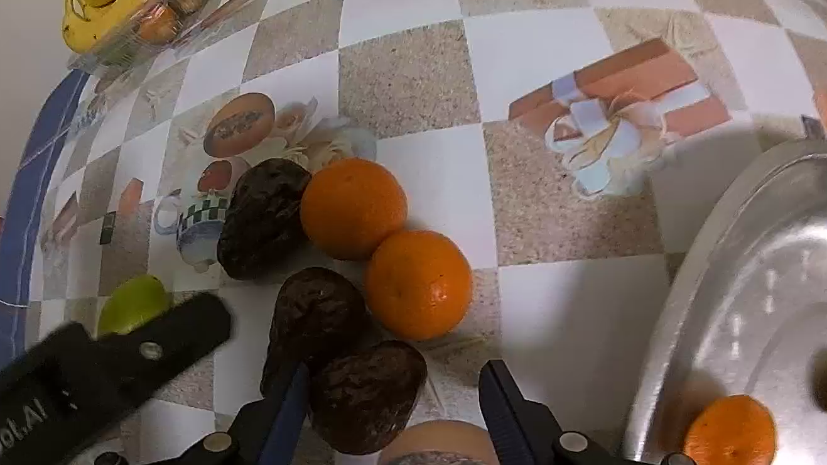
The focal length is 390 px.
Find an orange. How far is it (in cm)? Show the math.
Location: (418, 278)
Opposite edges: (418, 230), (418, 340)
Apparent size = 340 - 230 = 110 px
Actual size ≈ 3.5 cm
Distance from the camera = focal length · actual size / apparent size = 390 · 3.5 / 110 = 12.4 cm
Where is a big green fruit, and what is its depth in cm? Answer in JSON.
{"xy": [139, 298], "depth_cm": 16.2}
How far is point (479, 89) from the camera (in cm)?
15.0
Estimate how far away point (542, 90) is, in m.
0.140
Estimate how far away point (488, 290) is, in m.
0.136
